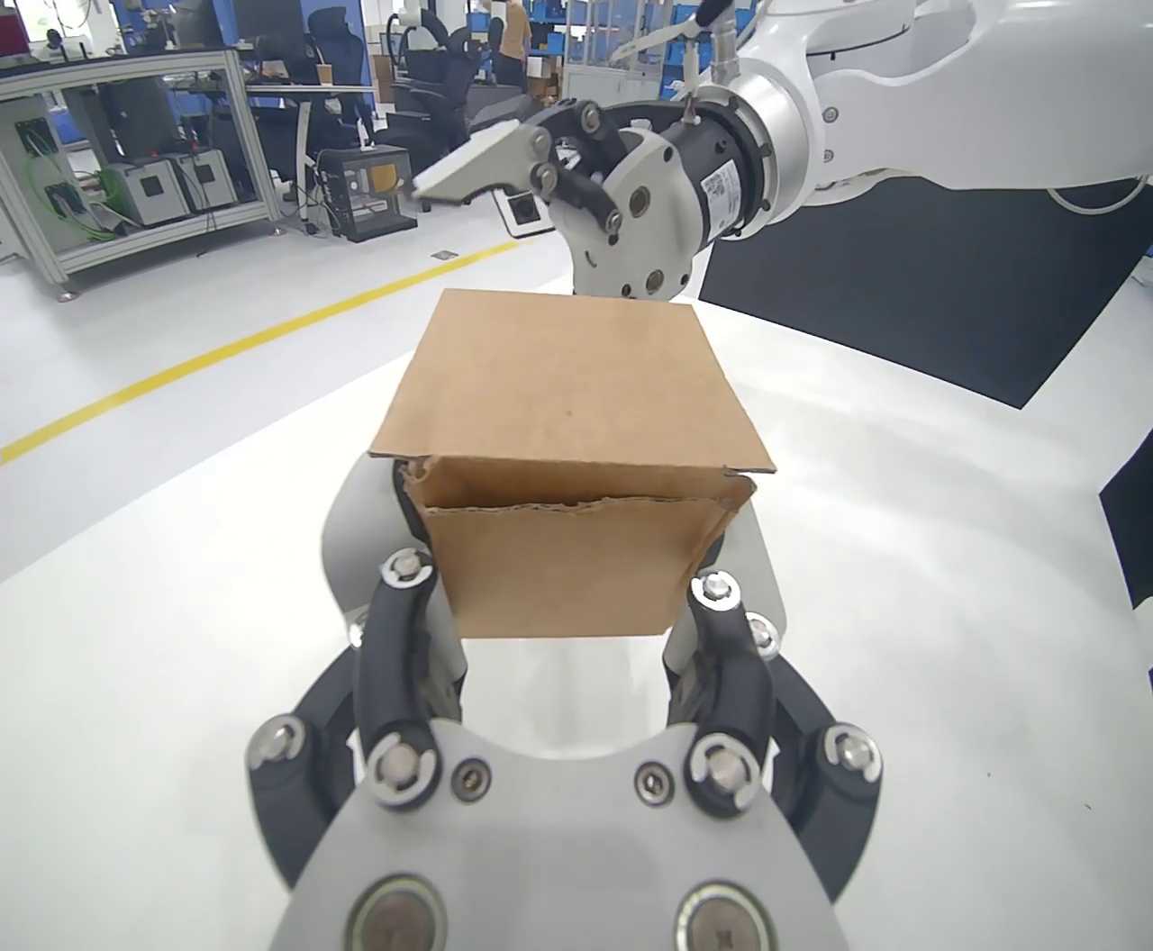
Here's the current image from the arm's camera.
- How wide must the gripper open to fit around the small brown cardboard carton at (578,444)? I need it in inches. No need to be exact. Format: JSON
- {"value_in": 3}
